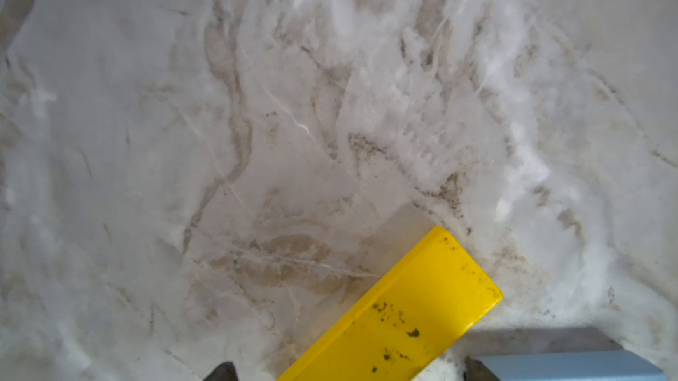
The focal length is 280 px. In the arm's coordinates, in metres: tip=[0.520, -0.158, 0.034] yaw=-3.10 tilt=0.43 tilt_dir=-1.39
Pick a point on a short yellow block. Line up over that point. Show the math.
Short yellow block: pixel (387, 333)
Where the gripper would land: (351, 368)
Error right in the picture: about 0.014 m
Error up in the picture: about 0.012 m
Picture right, in the arm's axes = (cos(yaw), sin(yaw)) = (cos(-3.10), sin(-3.10)) = (-0.999, -0.042)
Picture up, in the arm's axes = (-sin(yaw), cos(yaw)) = (0.042, -0.999)
Move = error right * picture right + error up * picture up = 0.014 * (-0.999, -0.042) + 0.012 * (0.042, -0.999) = (-0.013, -0.013) m
New position = tip + move = (0.520, -0.158) + (-0.013, -0.013) = (0.507, -0.171) m
Distance to move = sqrt((-0.013)^2 + (-0.013)^2) = 0.018 m
Lined up to begin with (within 0.02 m)? 0.018 < 0.02, so yes
